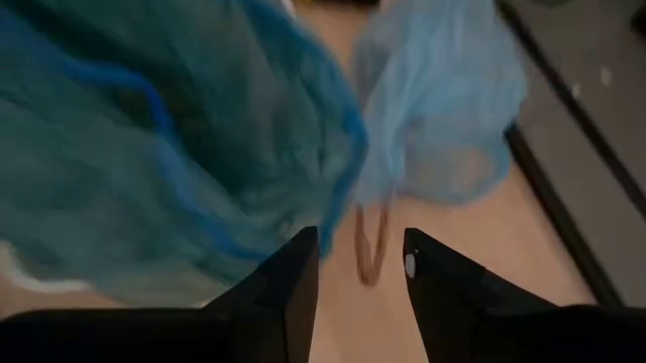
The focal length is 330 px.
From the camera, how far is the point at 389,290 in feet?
1.388

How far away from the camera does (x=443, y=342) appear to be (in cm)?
7.3

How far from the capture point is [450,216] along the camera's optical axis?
1.526 feet

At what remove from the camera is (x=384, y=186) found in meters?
0.366

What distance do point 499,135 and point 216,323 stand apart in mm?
511

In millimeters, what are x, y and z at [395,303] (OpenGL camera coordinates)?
(83, -156, -419)

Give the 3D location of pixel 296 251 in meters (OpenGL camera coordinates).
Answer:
(-0.009, -0.018, -0.083)

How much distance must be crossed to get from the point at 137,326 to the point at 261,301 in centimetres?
2.7

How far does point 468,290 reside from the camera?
6.2cm

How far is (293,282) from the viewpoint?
68 mm

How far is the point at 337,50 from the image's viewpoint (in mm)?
511

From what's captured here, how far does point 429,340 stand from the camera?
8.4cm

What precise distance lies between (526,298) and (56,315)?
0.071 metres

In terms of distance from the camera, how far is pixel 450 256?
3.13 inches

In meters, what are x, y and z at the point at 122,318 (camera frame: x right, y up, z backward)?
(-0.022, -0.014, -0.034)
